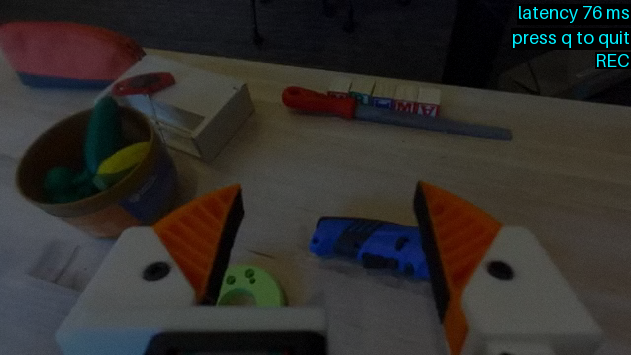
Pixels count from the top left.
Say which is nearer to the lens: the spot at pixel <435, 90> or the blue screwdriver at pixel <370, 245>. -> the blue screwdriver at pixel <370, 245>
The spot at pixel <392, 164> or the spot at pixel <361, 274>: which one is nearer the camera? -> the spot at pixel <361, 274>
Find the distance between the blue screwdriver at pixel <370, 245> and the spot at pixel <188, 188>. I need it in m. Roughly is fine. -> approximately 0.25 m
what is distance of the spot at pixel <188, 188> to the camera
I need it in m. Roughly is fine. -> approximately 0.46 m
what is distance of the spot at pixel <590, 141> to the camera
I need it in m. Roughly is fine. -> approximately 0.45 m
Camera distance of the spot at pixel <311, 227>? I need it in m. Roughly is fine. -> approximately 0.41 m
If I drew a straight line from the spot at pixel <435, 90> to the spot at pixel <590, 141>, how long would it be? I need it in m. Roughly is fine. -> approximately 0.20 m
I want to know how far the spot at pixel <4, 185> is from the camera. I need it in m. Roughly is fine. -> approximately 0.49 m
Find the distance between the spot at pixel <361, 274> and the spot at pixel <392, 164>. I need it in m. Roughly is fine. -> approximately 0.15 m
